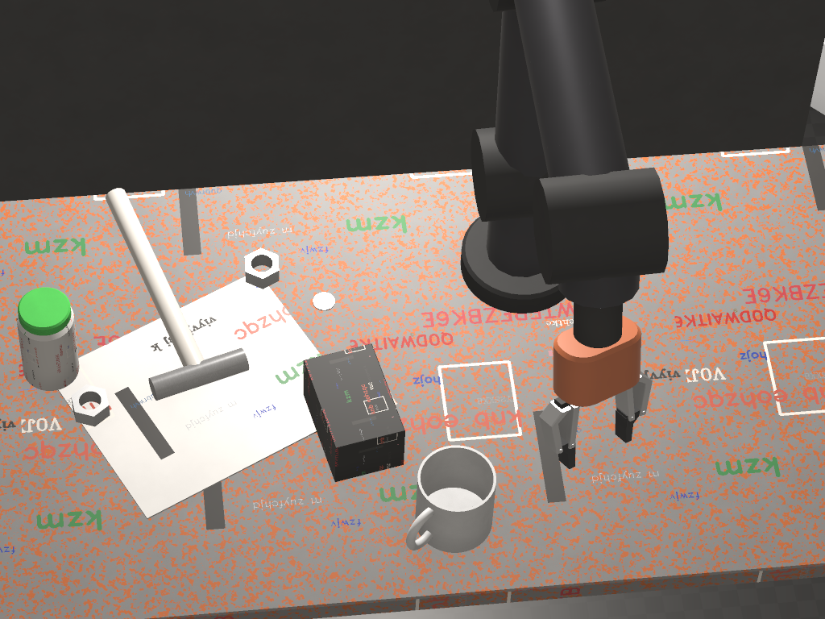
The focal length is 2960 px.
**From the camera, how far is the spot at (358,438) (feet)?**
10.5 feet.

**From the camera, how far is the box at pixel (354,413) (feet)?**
10.6 feet.

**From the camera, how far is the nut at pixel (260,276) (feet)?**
11.1 feet.

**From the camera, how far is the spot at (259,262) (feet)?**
11.2 feet.

